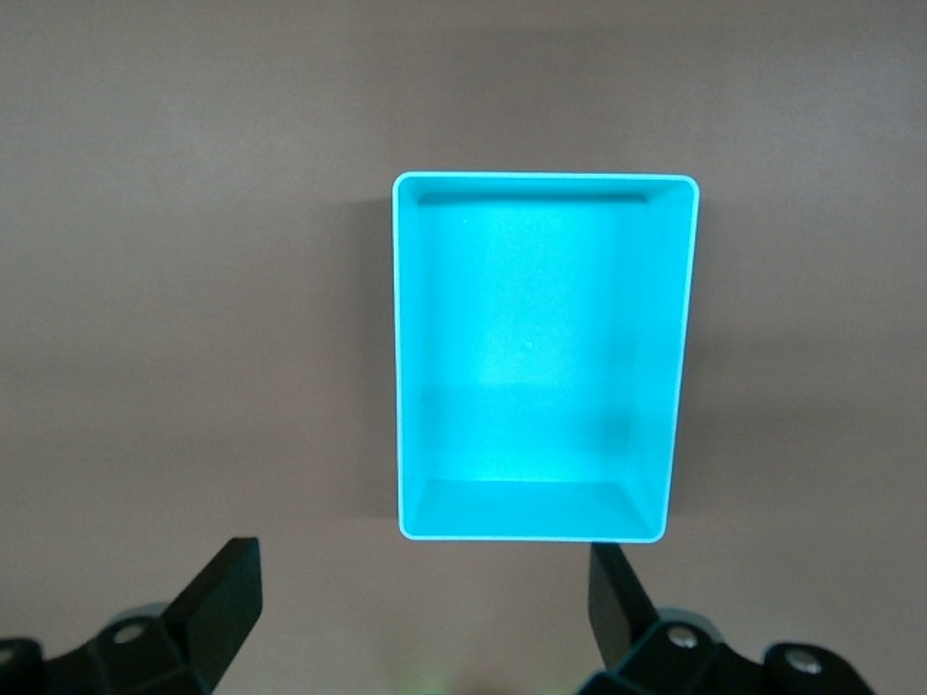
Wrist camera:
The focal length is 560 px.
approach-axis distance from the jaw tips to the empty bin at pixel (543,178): 29.2 centimetres
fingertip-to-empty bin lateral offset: right 7.3 centimetres
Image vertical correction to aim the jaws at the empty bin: up
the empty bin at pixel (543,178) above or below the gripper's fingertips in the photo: above
